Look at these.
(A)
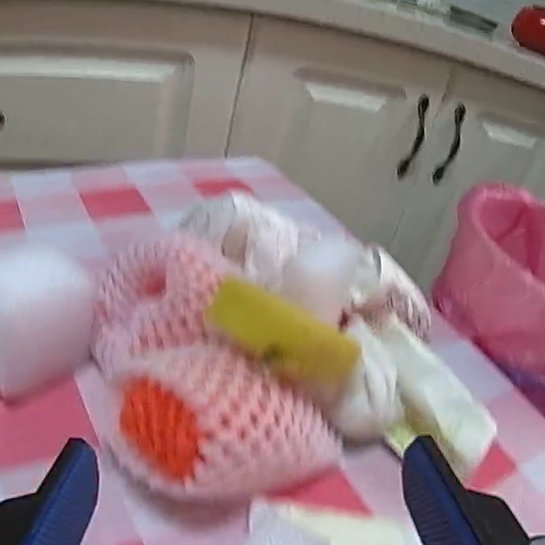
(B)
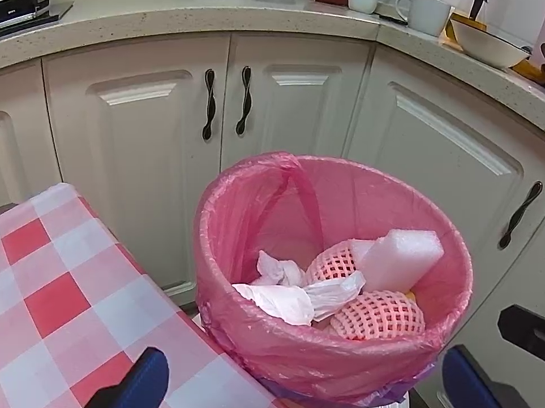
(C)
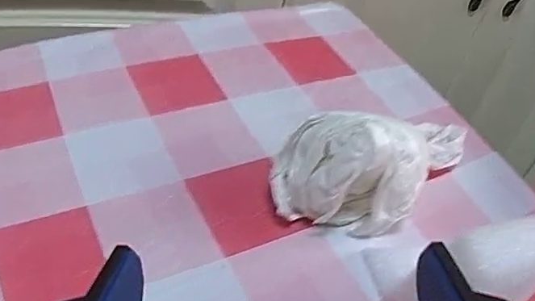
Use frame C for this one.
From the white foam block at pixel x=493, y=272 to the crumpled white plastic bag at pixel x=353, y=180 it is 8 centimeters.
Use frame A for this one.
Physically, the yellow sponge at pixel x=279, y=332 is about 8 centimeters in length.
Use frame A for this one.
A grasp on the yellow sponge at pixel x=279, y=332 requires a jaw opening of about 3 centimeters.
